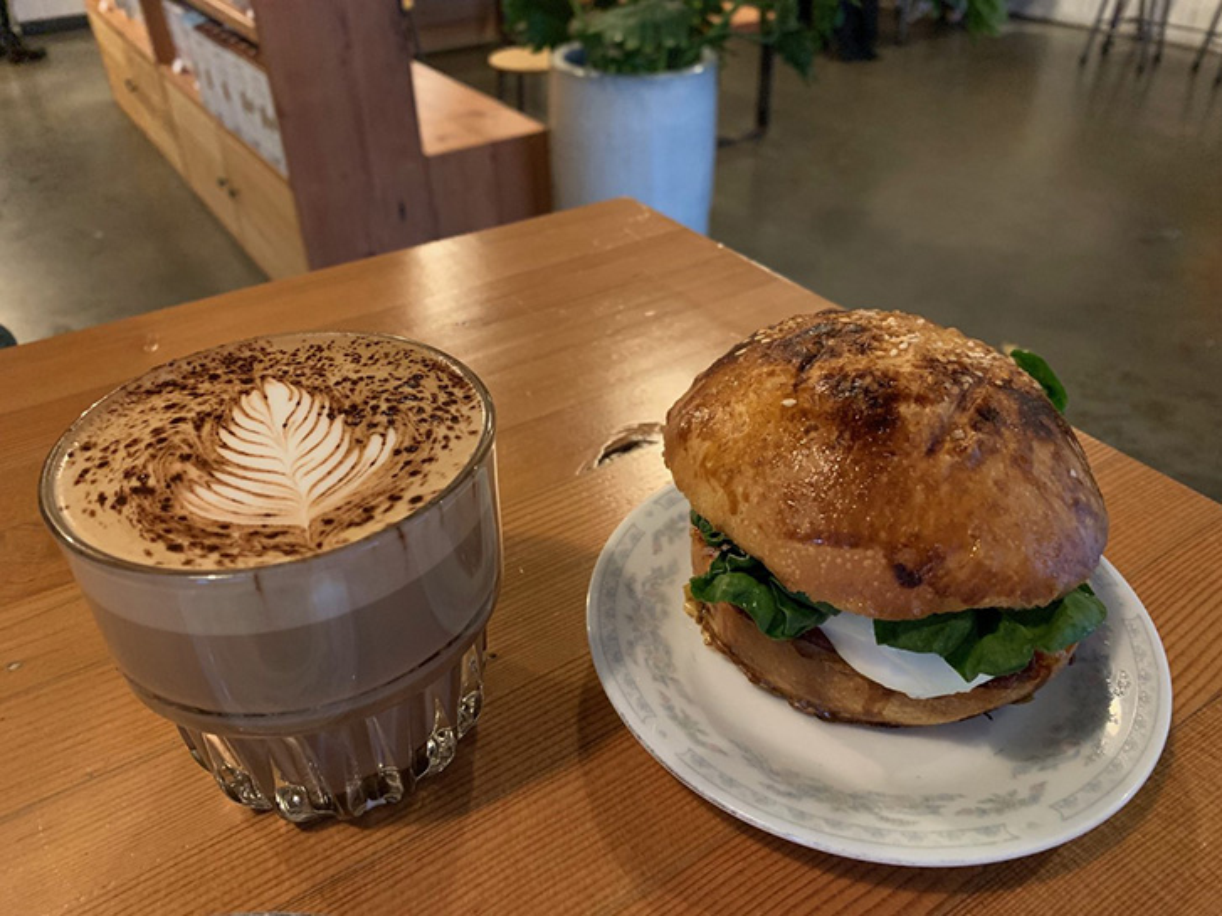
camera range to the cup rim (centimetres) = 25
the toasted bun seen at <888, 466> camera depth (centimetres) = 31
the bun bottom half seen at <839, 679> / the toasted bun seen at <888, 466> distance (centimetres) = 6
